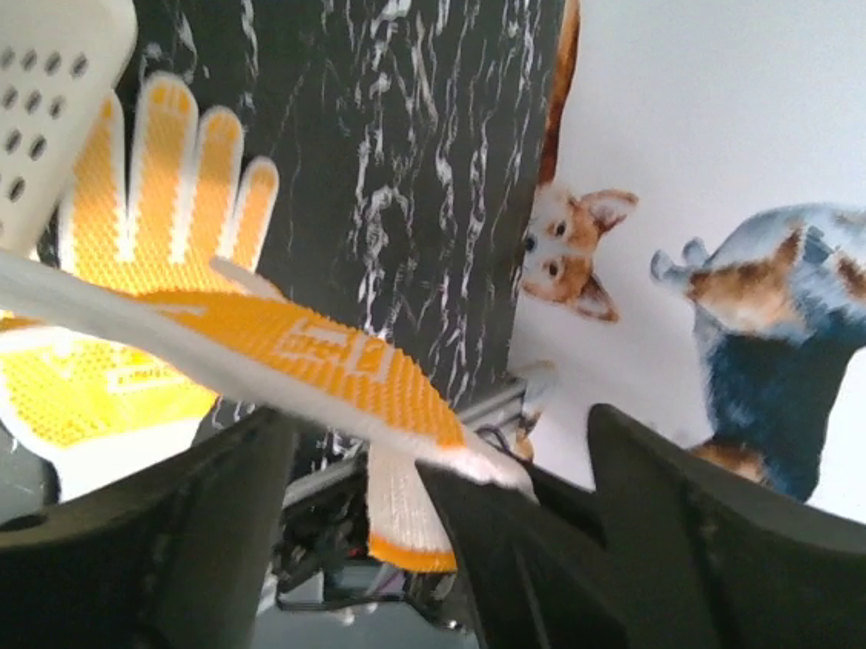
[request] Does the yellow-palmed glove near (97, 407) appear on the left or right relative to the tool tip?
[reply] Left
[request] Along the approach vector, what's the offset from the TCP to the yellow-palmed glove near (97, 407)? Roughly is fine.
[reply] 8 centimeters
